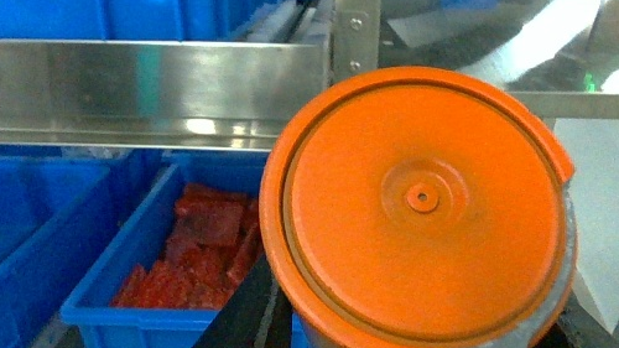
Operator: Compared with the spot now at the image centre, does the crate at (20, 229) slip out of the picture earlier or later when the camera turns left?
Robot: Later.
Operator: If this photo were rotated 180 degrees, would the crate at (20, 229) end up left of centre?
Robot: No.
